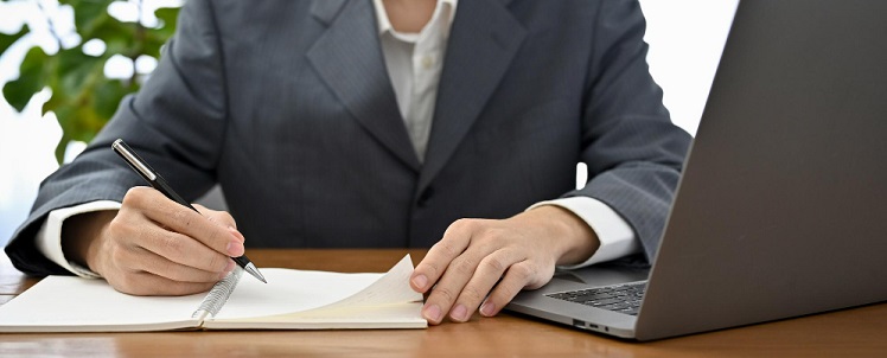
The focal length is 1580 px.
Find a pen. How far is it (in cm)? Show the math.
Location: (170, 193)
Opposite edges: (114, 141), (267, 282)
Apparent size = sqrt((267 - 114)^2 + (282 - 141)^2) = 208 px
Physical size ≈ 13.3 cm
Depth = focal length * physical size / apparent size = 1580 * 13.3 / 208 = 101.0 cm
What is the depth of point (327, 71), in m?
1.43
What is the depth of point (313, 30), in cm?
146.2
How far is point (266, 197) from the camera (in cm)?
148.9
